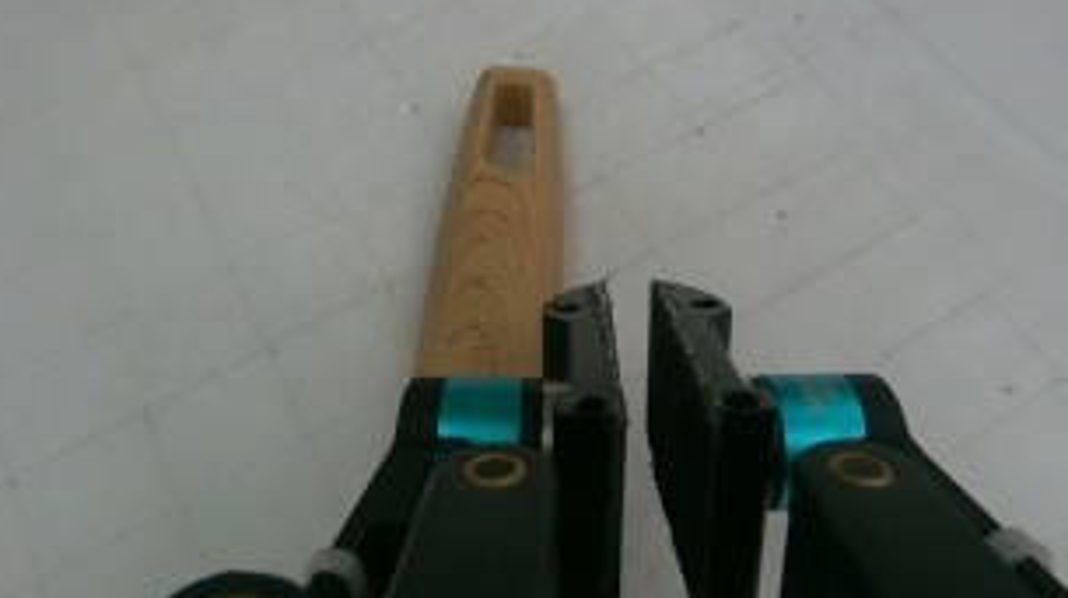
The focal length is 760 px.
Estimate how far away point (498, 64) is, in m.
0.17
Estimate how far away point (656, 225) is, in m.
0.15
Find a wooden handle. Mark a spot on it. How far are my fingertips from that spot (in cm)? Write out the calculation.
Where the fingertips would meet: at (609, 365), depth ~ 11.2 cm
Wooden handle: at (502, 236), depth ~ 12.8 cm
Ahead = object depth - fingertip depth = 12.8 - 11.2 = 1.6 cm
Right of the fingertips ~ -1.7 cm
Down from the fingertips ~ -2.1 cm
Straight-line distance = sqrt(ahead**2 + right**2 + down**2) = sqrt(1.6**2 + (-1.7)**2 + (-2.1)**2) = 3.1 cm
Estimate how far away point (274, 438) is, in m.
0.13
